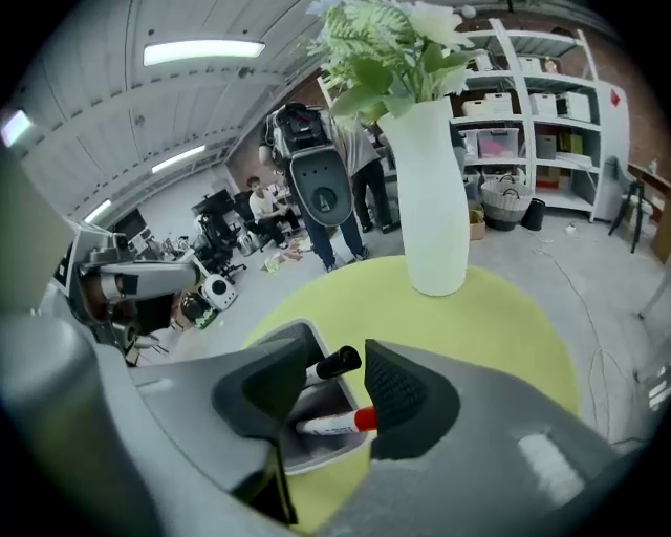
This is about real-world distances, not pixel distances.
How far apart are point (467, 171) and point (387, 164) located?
0.846 m

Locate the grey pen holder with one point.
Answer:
(321, 453)

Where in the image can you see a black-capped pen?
(337, 363)

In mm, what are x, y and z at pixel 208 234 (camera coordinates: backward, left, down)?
(-2573, 2510, -584)

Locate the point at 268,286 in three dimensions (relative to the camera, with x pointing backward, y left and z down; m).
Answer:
(-1.673, 0.755, 0.249)

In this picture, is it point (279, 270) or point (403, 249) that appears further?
point (279, 270)

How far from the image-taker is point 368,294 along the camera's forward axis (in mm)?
276

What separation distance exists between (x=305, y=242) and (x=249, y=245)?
1.410 m

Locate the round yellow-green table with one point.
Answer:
(493,314)

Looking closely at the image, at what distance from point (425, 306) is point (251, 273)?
234.3cm

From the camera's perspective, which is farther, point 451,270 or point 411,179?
point 451,270

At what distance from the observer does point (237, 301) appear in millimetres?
1644

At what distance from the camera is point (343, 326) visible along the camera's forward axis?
0.240 metres

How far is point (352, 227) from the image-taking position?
1.271 m

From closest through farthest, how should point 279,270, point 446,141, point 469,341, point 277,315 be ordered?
point 446,141 < point 469,341 < point 277,315 < point 279,270

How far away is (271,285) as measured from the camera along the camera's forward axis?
5.464ft

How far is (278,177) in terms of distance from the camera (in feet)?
10.648

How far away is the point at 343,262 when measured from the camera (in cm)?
149.6

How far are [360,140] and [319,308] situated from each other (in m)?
1.562

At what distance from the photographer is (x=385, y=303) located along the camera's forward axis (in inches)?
9.66

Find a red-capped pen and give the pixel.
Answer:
(329,424)
